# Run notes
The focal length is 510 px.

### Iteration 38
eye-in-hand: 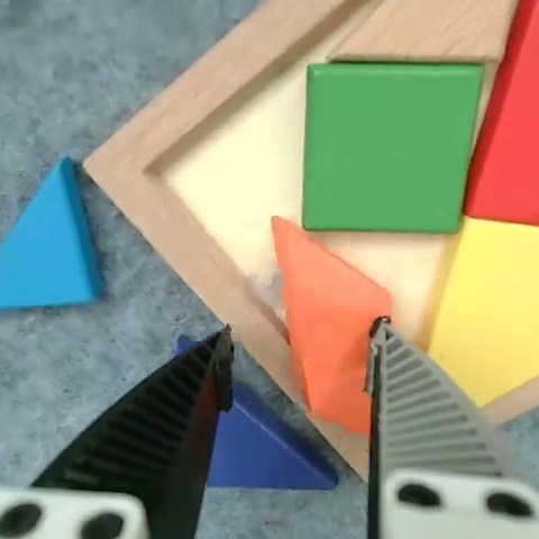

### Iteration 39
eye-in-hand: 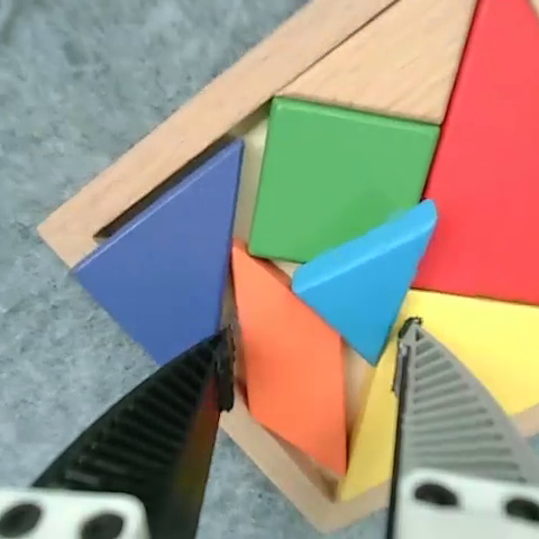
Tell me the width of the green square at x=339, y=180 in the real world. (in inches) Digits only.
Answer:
1.3
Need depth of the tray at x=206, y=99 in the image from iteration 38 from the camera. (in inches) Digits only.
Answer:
4.1
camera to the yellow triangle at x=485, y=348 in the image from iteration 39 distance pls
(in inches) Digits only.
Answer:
4.8
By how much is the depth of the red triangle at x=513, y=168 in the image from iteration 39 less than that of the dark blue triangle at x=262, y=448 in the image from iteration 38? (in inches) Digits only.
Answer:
1.4
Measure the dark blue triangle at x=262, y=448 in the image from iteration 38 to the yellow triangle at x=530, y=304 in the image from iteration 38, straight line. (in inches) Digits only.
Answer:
3.1
